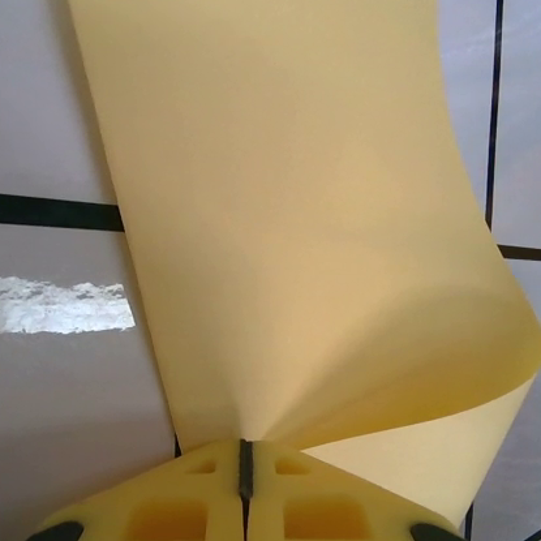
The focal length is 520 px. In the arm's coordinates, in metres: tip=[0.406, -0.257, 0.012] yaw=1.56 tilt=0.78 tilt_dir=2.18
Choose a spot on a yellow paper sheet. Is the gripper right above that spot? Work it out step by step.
Yellow paper sheet: at (338, 308)
Going straight down, the gripper lands at: (233, 459)
Error right in the picture ~ 0.026 m
Error up in the picture ~ 0.027 m
Picture right, in the arm's axes = (cos(yaw), sin(yaw)) = (cos(1.56), sin(1.56)) = (0.011, 1.000)
Picture up, in the arm's axes = (-sin(yaw), cos(yaw)) = (-1.000, 0.011)
Move = error right * picture right + error up * picture up = 0.026 * (0.011, 1.000) + 0.027 * (-1.000, 0.011) = (-0.027, 0.026) m
Target = tip + move = (0.406, -0.257) + (-0.027, 0.026) = (0.379, -0.231) m
Distance to move = sqrt((-0.027)**2 + 0.026**2) = 0.037 m
Lined up (within 0.02 m)? 0.037 >= 0.02, so no
